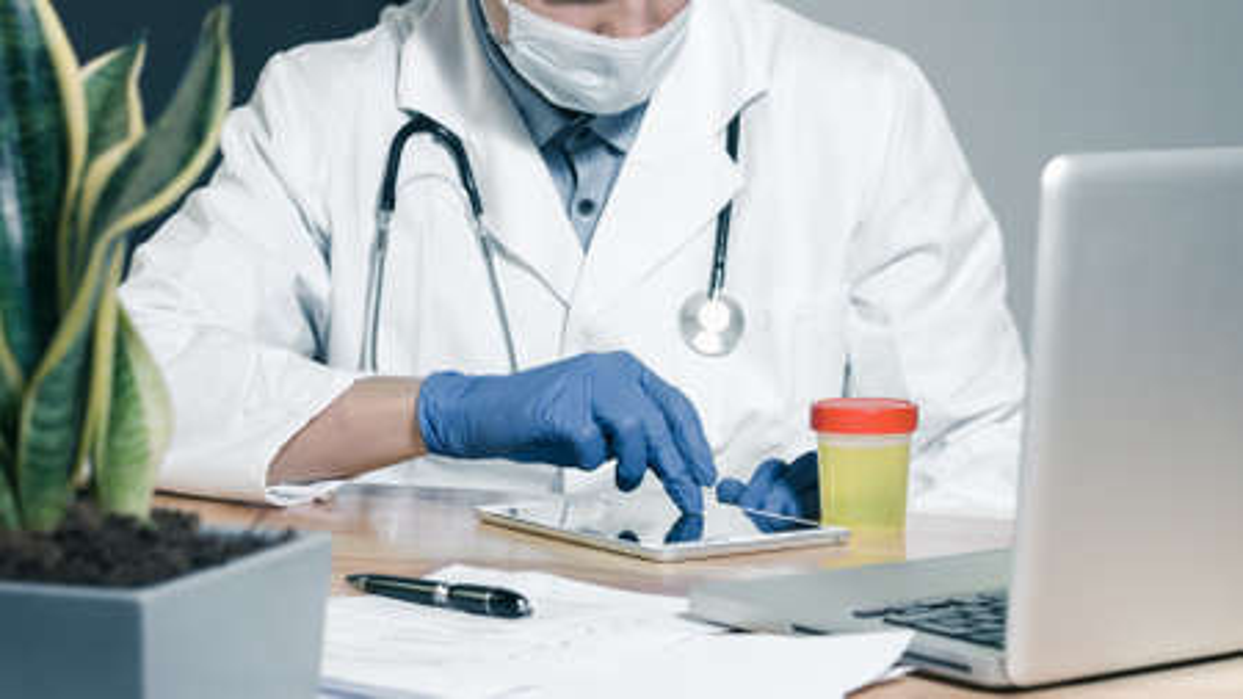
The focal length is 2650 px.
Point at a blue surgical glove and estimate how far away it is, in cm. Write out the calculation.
Position in the image: (575, 421)
Opposite edges: (421, 399), (705, 440)
Apparent span = sqrt((705 - 421)**2 + (440 - 399)**2) = 287 px
Actual span ~ 19.5 cm
Distance from the camera = focal length * actual span / apparent span = 2650 * 19.5 / 287 = 180.1 cm
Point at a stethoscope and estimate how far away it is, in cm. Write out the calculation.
Position in the image: (697, 310)
Opposite edges: (377, 222), (741, 305)
Apparent span = sqrt((741 - 377)**2 + (305 - 222)**2) = 373 px
Actual span ~ 30.0 cm
Distance from the camera = focal length * actual span / apparent span = 2650 * 30.0 / 373 = 213.1 cm
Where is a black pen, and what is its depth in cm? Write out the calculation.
Position in the image: (446, 595)
Opposite edges: (346, 581), (531, 609)
Apparent span = sqrt((531 - 346)**2 + (609 - 581)**2) = 187 px
Actual span ~ 10.0 cm
Distance from the camera = focal length * actual span / apparent span = 2650 * 10.0 / 187 = 141.7 cm
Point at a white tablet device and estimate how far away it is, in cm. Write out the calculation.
Position in the image: (658, 526)
Opposite edges: (479, 515), (846, 537)
Apparent span = sqrt((846 - 479)**2 + (537 - 515)**2) = 368 px
Actual span ~ 23.3 cm
Distance from the camera = focal length * actual span / apparent span = 2650 * 23.3 / 368 = 167.8 cm
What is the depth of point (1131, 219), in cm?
126.9
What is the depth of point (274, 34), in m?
2.804
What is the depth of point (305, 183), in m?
2.219
